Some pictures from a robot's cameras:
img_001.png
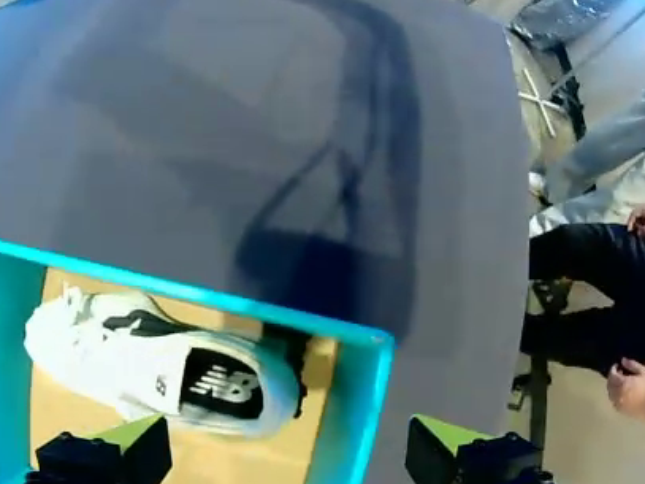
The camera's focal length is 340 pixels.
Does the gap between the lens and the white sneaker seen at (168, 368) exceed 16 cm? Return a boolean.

True

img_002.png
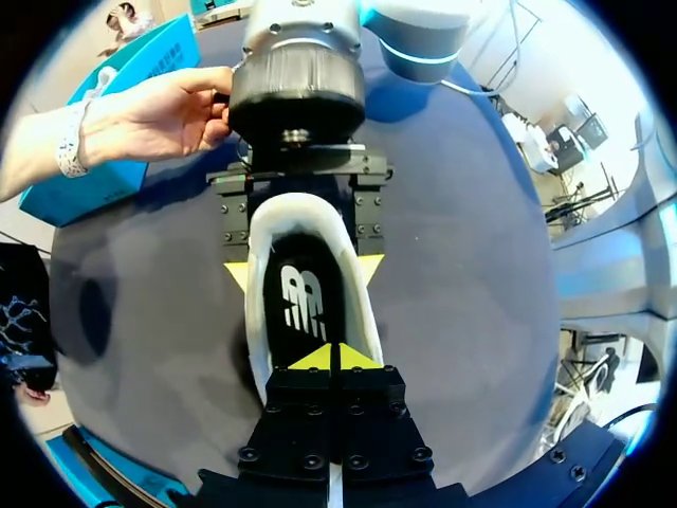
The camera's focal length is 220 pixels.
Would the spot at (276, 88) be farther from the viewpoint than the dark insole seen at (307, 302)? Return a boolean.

False

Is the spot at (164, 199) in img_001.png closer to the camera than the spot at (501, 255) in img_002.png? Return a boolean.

False

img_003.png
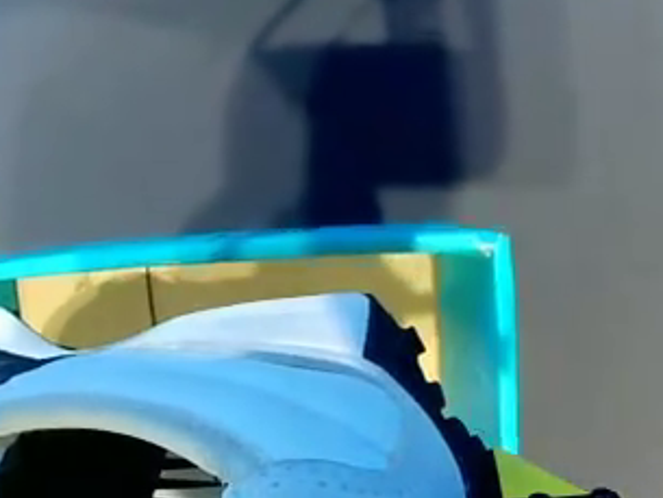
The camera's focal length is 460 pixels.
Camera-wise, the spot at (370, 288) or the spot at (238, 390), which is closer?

spot at (238, 390)

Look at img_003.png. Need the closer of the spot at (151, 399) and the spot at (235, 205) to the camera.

spot at (151, 399)

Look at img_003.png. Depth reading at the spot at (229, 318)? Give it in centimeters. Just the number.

12

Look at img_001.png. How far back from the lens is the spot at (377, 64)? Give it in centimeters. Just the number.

43

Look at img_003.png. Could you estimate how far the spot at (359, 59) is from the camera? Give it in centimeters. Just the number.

31

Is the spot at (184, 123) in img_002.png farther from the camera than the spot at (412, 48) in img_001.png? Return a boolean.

False

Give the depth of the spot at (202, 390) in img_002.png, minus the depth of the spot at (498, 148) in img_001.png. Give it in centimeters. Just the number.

-26

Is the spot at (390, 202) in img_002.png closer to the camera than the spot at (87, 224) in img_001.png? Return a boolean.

True

